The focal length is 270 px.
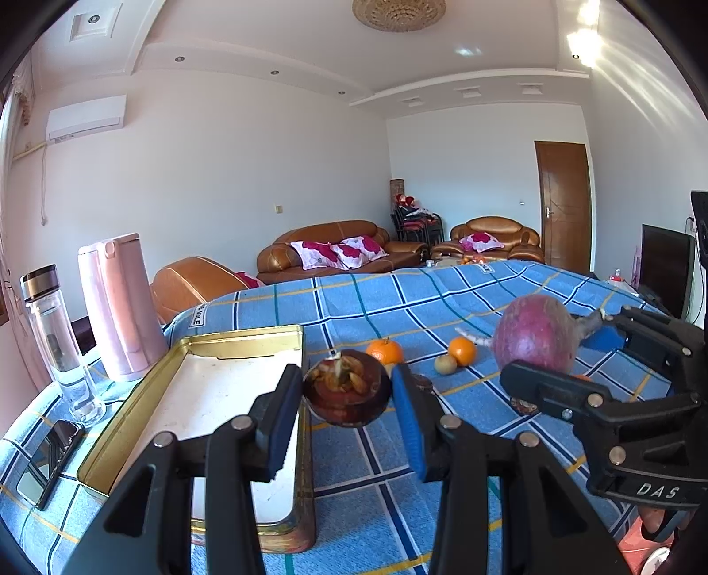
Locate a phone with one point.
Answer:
(51,460)

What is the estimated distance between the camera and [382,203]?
4308 mm

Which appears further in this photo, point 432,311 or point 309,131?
point 309,131

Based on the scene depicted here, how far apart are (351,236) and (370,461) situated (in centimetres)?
327.8

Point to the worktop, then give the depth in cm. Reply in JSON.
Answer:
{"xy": [443, 301], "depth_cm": 48.9}

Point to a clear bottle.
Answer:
[58,341]

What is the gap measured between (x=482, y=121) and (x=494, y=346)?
15.340 feet

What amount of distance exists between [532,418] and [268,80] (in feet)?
12.013

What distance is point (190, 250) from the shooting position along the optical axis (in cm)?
219.0

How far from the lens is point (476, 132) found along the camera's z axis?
3294mm

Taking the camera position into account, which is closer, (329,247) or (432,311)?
(432,311)

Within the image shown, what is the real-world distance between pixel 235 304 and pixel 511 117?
4627mm

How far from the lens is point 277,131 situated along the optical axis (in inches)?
103.55

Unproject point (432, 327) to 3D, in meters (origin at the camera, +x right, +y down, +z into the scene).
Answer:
(0.142, 0.041, 0.425)

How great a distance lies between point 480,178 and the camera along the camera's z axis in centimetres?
351.9

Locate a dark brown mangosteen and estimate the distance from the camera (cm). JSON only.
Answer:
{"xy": [348, 387], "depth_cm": 10.8}

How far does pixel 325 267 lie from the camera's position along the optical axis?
8.187ft

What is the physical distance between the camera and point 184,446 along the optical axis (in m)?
0.065

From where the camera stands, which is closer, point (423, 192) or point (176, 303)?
point (176, 303)

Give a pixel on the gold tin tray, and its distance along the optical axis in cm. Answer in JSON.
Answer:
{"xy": [133, 412], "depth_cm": 20.4}

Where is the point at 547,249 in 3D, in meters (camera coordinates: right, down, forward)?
(3.067, -0.812, 3.239)

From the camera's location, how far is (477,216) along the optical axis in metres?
3.731

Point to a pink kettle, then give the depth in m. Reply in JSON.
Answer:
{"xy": [120, 305], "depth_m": 0.266}
